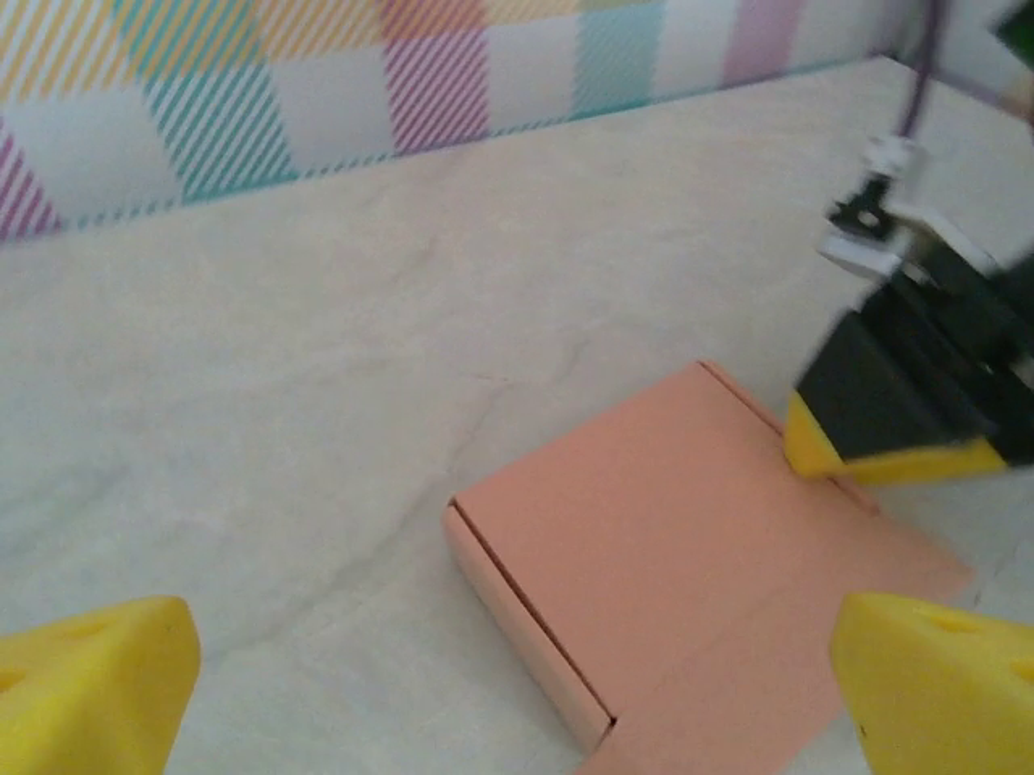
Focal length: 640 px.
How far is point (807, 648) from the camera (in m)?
0.223
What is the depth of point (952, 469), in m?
0.269
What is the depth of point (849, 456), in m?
0.238
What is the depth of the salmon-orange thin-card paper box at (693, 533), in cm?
24.0
